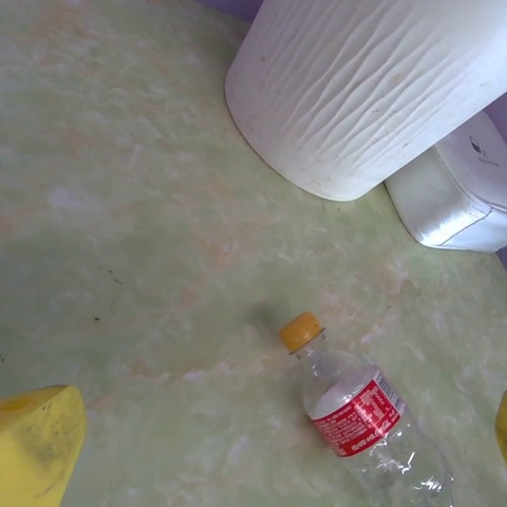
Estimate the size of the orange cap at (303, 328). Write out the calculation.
True span ≈ 2.9 cm
Edges: (283, 343), (316, 319)
Apparent span = √((316 − 283)² + (343 − 319)²) = 41 px
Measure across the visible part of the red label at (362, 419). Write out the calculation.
True span ≈ 3.0 cm
Edges: (350, 401), (376, 440)
Apparent span = √((376 − 350)² + (440 − 401)²) = 47 px
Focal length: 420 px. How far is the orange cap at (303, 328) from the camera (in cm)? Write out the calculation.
Distance from the camera = focal length × true span / apparent span = 420 × 2.9 / 41 = 29.7 cm
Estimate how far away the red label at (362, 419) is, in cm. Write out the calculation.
Distance from the camera = focal length × true span / apparent span = 420 × 3.0 / 47 = 26.8 cm
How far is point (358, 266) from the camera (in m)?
0.437
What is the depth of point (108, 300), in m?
0.265
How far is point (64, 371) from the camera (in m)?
0.231
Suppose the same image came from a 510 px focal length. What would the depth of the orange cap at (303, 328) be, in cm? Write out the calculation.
Distance from the camera = focal length × true span / apparent span = 510 × 2.9 / 41 = 36.1 cm
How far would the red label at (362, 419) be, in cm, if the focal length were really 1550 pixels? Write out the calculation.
Distance from the camera = focal length × true span / apparent span = 1550 × 3.0 / 47 = 98.9 cm
